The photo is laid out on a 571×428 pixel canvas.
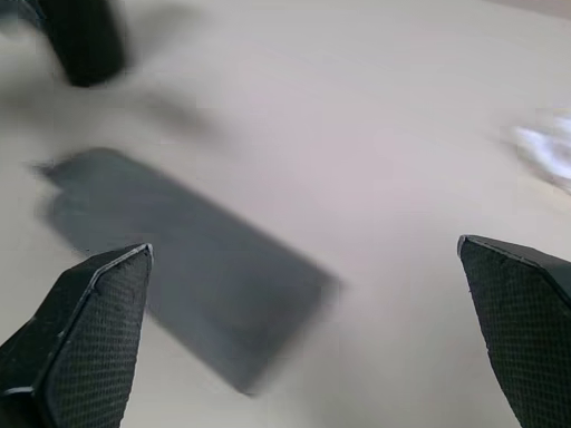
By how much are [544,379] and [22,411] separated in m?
0.077

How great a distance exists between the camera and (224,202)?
0.862ft

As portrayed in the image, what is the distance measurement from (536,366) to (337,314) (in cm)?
13.2

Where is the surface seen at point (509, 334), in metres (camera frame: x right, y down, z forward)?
(0.041, 0.022, 0.082)

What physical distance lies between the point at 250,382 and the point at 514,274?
0.435 ft

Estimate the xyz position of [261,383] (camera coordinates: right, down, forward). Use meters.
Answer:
(-0.010, 0.072, 0.184)

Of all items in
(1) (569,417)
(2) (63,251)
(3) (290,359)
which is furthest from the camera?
(2) (63,251)

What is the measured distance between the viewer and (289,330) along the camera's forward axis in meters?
0.200

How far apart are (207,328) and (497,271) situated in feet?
0.482

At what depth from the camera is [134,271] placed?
0.088m

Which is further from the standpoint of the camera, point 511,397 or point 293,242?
point 293,242

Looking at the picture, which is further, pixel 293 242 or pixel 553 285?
pixel 293 242

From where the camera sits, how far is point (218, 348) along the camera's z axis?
0.197 meters

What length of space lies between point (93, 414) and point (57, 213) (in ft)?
0.772

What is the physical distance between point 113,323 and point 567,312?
72mm

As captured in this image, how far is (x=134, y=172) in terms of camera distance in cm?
28.9

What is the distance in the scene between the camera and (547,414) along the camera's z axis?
0.070 meters

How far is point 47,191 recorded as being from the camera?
0.282m

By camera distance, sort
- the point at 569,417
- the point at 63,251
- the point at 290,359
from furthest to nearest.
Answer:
the point at 63,251 > the point at 290,359 > the point at 569,417

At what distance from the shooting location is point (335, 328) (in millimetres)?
198

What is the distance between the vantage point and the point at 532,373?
74 millimetres

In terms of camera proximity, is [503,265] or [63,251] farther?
[63,251]

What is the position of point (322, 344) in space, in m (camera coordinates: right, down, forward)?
(0.016, 0.058, 0.193)
